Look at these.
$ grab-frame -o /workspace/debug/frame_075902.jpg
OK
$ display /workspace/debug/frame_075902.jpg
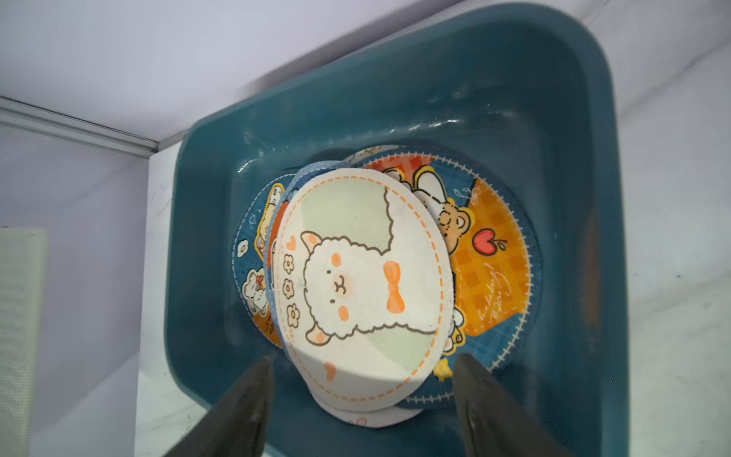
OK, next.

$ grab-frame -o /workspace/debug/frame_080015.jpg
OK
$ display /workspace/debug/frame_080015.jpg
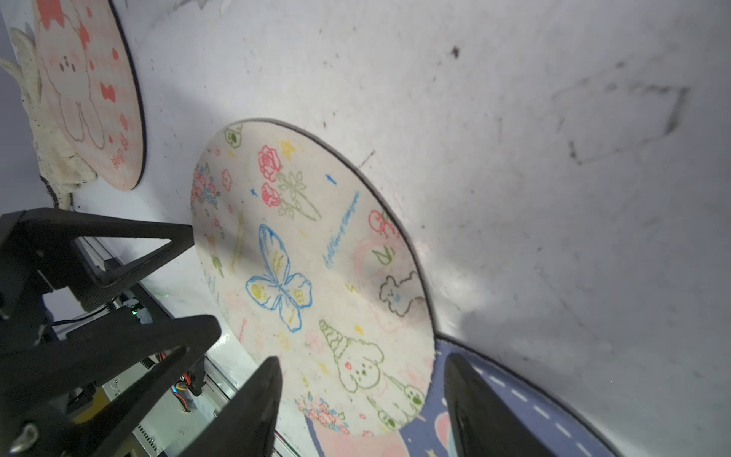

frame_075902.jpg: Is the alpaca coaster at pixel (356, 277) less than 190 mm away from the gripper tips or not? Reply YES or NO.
YES.
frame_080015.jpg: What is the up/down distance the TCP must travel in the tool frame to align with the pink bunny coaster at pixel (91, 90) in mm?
In the gripper frame, the vertical correction needed to align with the pink bunny coaster at pixel (91, 90) is 86 mm up.
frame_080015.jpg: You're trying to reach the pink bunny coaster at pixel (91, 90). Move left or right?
The side of the gripper that the pink bunny coaster at pixel (91, 90) is on is the left.
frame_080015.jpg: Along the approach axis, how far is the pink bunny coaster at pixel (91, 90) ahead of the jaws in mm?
The approach-axis offset between the TCP and the pink bunny coaster at pixel (91, 90) is 168 mm.
